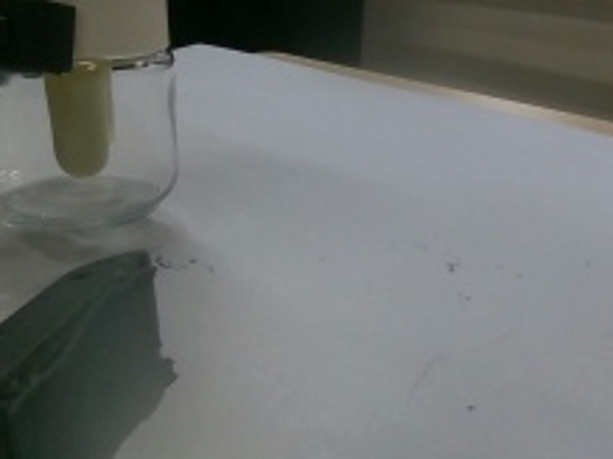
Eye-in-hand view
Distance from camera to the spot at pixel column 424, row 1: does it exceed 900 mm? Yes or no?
yes
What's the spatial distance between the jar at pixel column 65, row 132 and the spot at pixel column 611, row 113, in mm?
1450 mm
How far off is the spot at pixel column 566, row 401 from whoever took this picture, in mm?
194 mm
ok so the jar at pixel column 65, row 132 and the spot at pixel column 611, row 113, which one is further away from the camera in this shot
the spot at pixel column 611, row 113
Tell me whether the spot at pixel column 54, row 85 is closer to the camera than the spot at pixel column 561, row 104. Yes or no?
yes
